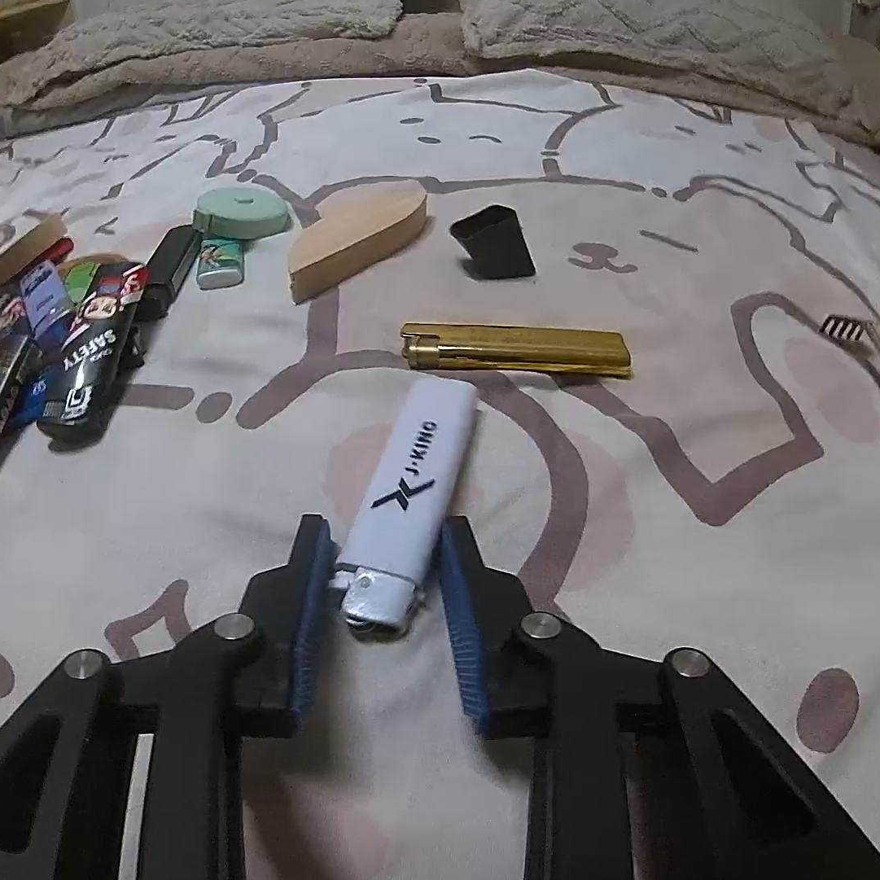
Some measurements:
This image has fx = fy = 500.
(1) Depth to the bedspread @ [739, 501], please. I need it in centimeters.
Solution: 11.5 centimeters
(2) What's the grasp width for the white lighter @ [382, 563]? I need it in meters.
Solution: 0.020 meters
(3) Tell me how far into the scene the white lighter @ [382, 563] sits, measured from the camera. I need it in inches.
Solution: 4.2 inches
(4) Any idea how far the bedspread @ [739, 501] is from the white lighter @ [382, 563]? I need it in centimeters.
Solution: 10.2 centimeters
